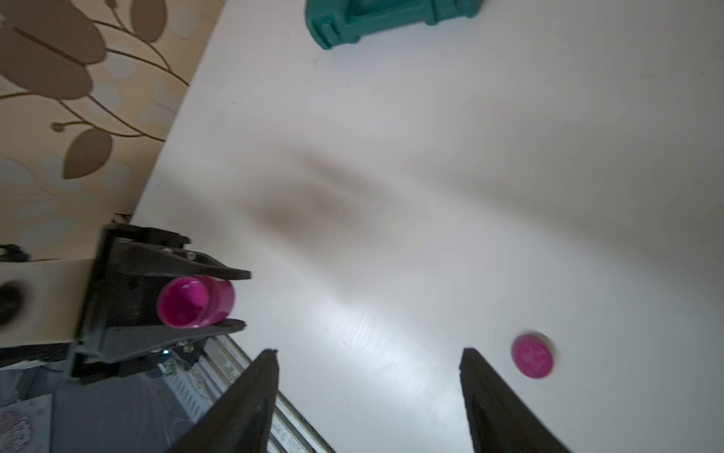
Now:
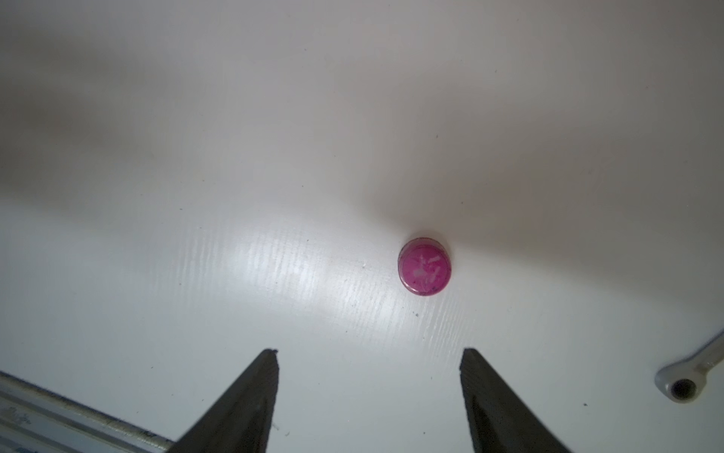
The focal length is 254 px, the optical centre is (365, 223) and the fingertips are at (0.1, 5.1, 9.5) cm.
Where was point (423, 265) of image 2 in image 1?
[532, 354]
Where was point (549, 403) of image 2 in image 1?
out of view
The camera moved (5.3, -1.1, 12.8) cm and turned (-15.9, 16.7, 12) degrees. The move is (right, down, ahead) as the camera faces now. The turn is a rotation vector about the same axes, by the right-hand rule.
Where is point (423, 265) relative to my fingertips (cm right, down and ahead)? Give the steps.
In image 1: (532, 354)
Lens distortion: small, but non-square pixels can throw off triangulation
Depth by eye ≈ 15.9 cm
Right of the camera = (x - centre x) · depth / focal length = (423 - 365) · 15.9 / 254 = 3.6 cm
Down from the camera = (y - centre y) · depth / focal length = (265 - 223) · 15.9 / 254 = 2.6 cm
Offset = (right, down, depth) - fingertips = (3.6, 2.6, 15.9) - (0.1, 5.1, 9.5) = (3.5, -2.5, 6.4) cm
Would the fingertips close on that exact spot? no
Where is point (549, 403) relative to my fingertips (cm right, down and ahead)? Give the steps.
In image 1: out of view, so can't triangulate
Depth by eye ≈ 17.6 cm
Right of the camera ≈ 12.8 cm
Down from the camera ≈ 11.7 cm
Offset = (right, down, depth) - fingertips = (12.8, 11.7, 17.6) - (0.1, 5.1, 9.5) = (12.7, 6.6, 8.1) cm
Would the fingertips close on that exact spot? no
